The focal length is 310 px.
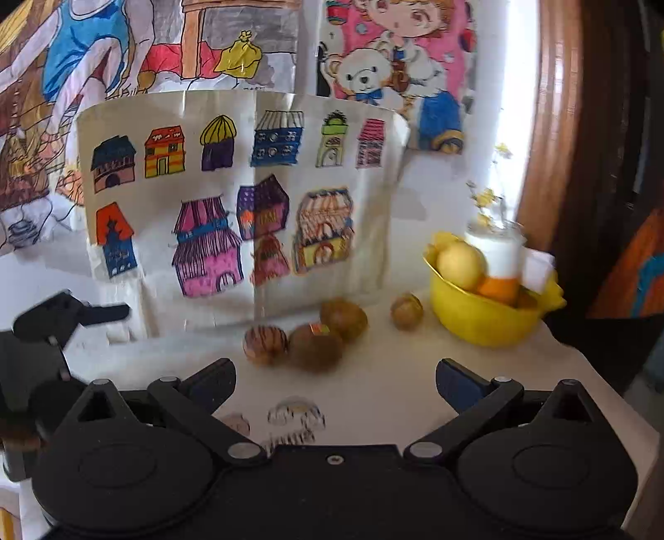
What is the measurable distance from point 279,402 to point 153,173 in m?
0.268

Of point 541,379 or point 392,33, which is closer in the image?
point 392,33

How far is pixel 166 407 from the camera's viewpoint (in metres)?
0.066

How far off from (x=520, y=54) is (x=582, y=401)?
53.7 centimetres

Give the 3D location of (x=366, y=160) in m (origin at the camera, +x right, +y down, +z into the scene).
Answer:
(0.037, -0.152, 0.352)

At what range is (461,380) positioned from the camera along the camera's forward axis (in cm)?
10.2

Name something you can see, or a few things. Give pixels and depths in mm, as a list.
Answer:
- yellow bowl (477,324): 366 mm
- wall (423,201): 433 mm
- pale apple (461,264): 340 mm

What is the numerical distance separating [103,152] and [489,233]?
43.4 cm

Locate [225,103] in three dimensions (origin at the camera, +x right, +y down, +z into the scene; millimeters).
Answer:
(-104, -171, 242)

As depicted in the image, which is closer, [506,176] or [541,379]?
[541,379]

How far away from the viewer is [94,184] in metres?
0.212

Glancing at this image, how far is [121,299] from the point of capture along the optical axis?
285 millimetres

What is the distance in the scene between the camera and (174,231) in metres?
0.286

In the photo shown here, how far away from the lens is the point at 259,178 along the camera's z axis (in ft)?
0.980

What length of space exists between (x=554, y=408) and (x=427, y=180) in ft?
1.334

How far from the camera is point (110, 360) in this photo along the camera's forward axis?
312 mm

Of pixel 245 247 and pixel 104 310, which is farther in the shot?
pixel 245 247

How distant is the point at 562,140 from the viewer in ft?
1.092
